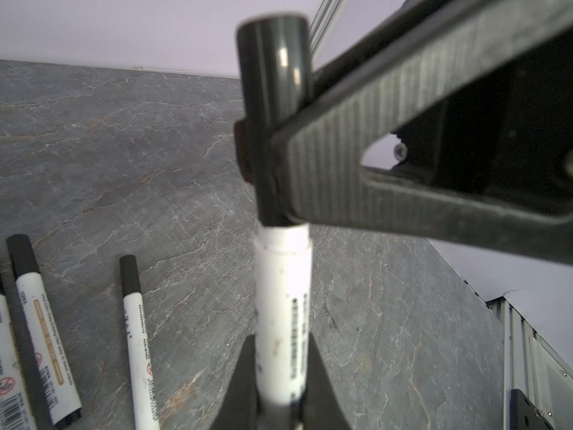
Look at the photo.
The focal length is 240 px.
point 117,280 camera distance (mm): 208
point 44,15 observed depth (mm): 280
point 83,390 distance from lens (mm): 162
point 125,385 range from camera (mm): 175
